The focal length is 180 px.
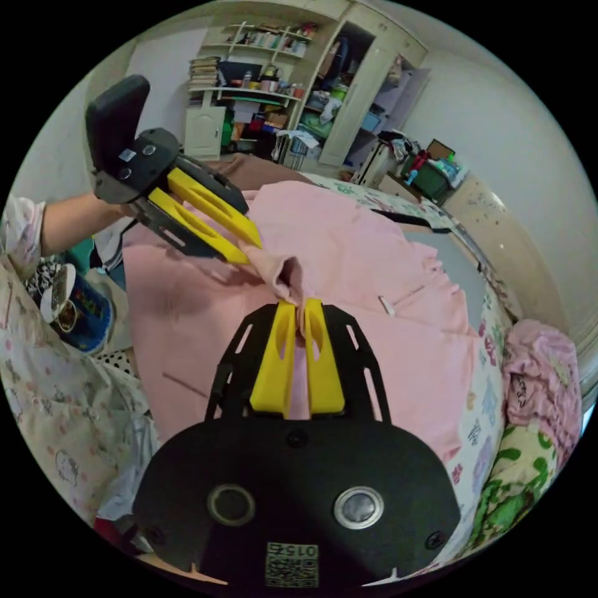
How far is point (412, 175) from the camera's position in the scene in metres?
1.382

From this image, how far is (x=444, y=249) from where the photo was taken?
2.293 feet

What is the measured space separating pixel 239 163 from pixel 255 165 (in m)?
0.047

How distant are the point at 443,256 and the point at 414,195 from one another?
4.214ft

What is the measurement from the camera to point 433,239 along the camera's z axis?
703mm

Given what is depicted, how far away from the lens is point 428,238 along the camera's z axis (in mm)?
671

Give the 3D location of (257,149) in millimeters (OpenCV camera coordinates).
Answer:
(-540, -2162, 1874)

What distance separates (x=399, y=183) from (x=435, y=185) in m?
0.436

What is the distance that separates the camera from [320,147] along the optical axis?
74.88 inches

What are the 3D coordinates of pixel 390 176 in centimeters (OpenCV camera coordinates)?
(106.5, -143.7, 150.9)

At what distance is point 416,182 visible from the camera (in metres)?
1.435

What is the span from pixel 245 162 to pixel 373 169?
219.2 cm

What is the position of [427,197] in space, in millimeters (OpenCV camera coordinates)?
(1472, -1201, 1432)

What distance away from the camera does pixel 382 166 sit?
5.381 feet

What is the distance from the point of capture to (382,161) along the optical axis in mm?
1588

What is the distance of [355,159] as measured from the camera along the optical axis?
2298mm
